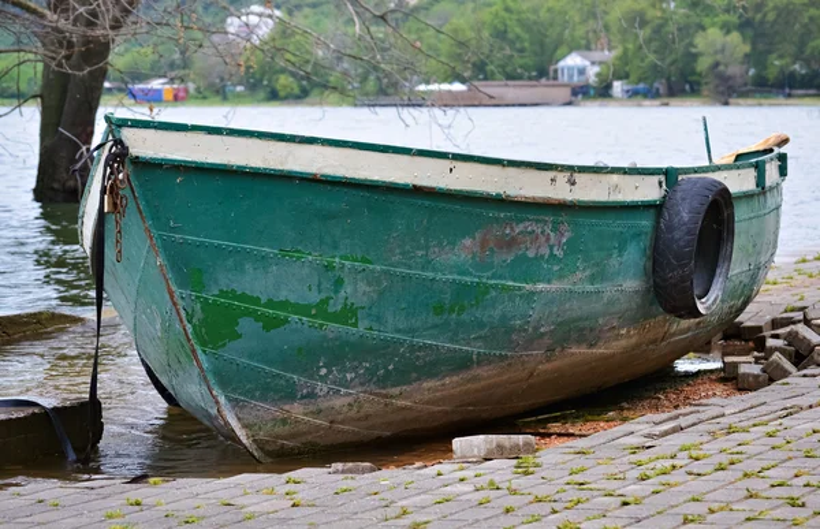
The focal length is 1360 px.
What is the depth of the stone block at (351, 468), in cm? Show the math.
Endpoints: (329, 468), (378, 468)
True size ≈ 22.0 cm
Size in pixels = 378 - 329 = 49 px
Distance from the camera = focal length · true size / size in pixels = 1360 · 22.0 / 49 = 610.6 cm
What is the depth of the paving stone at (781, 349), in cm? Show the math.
Endpoints: (764, 347), (795, 353)
True size ≈ 21.7 cm
Size in pixels = √((795 - 764)² + (353 - 347)²) = 32 px
Distance from the camera = focal length · true size / size in pixels = 1360 · 21.7 / 32 = 922.2 cm
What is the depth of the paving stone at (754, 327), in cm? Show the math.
Endpoints: (741, 334), (771, 318)
True size ≈ 27.8 cm
Size in pixels = √((771 - 741)² + (334 - 318)²) = 34 px
Distance from the camera = focal length · true size / size in pixels = 1360 · 27.8 / 34 = 1112.0 cm
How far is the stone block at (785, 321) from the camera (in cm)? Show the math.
Endpoints: (771, 323), (803, 316)
True size ≈ 26.1 cm
Size in pixels = √((803 - 771)² + (323 - 316)²) = 33 px
Distance from the camera = focal length · true size / size in pixels = 1360 · 26.1 / 33 = 1075.6 cm
